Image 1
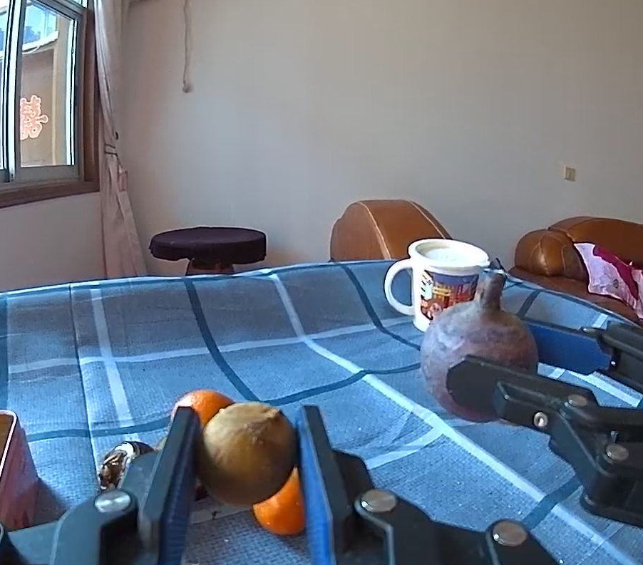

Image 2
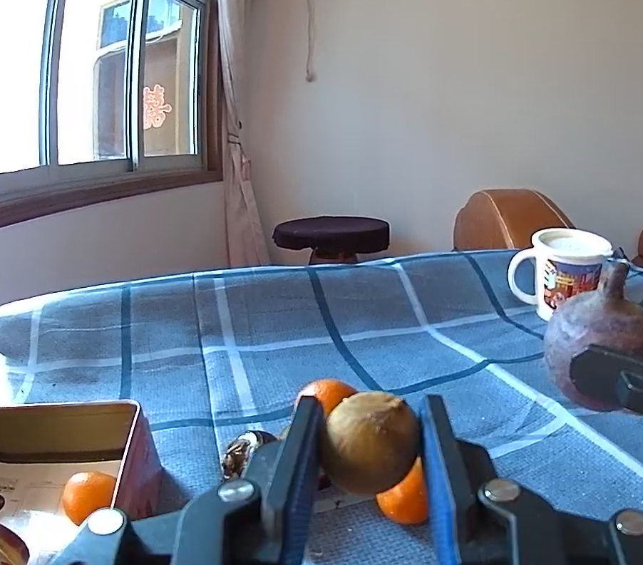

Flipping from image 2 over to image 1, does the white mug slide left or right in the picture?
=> Left.
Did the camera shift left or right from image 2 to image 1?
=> Right.
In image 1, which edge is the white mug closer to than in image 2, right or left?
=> Left.
